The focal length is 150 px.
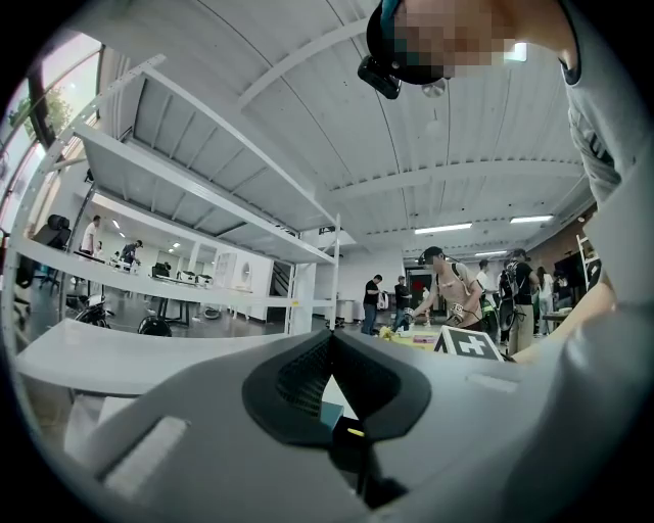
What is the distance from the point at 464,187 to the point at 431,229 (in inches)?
38.84

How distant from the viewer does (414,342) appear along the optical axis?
101.7 centimetres

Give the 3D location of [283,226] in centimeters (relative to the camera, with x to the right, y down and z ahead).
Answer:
(-51.9, -36.3, 169.2)

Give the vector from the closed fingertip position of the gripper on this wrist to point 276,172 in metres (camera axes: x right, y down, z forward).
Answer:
(-0.353, -0.618, 0.793)

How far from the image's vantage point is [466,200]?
2.27 meters

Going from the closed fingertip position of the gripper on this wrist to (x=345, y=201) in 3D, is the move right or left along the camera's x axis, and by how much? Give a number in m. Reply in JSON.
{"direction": "right", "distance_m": 0.306}

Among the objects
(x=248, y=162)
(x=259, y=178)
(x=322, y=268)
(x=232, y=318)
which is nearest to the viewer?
(x=248, y=162)

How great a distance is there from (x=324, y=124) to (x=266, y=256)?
1.58 metres

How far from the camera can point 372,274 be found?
183.41 inches

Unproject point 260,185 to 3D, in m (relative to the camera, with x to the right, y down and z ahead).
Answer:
(-0.525, -0.554, 1.050)

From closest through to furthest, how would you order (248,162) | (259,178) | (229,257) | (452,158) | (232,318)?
1. (248,162)
2. (259,178)
3. (452,158)
4. (232,318)
5. (229,257)

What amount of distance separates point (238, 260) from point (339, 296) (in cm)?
326.7

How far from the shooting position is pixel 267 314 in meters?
3.33

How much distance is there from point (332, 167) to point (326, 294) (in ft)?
12.92

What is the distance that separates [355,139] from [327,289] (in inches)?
169.08

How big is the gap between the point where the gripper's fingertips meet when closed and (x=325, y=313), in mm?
5050

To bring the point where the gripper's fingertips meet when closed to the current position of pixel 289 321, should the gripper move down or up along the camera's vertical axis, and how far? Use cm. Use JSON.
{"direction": "down", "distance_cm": 66.7}

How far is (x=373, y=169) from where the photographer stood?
1977mm

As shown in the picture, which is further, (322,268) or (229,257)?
(322,268)

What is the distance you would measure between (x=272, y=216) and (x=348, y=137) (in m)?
1.28

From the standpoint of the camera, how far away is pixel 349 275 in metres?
4.87

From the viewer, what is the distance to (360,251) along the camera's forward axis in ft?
16.26

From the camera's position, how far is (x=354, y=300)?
4.47 meters

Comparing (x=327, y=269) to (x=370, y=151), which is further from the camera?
(x=327, y=269)

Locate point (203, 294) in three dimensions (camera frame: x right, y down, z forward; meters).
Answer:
(-0.492, 0.145, 0.499)

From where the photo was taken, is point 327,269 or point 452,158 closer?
point 452,158

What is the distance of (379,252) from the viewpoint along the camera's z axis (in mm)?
4758
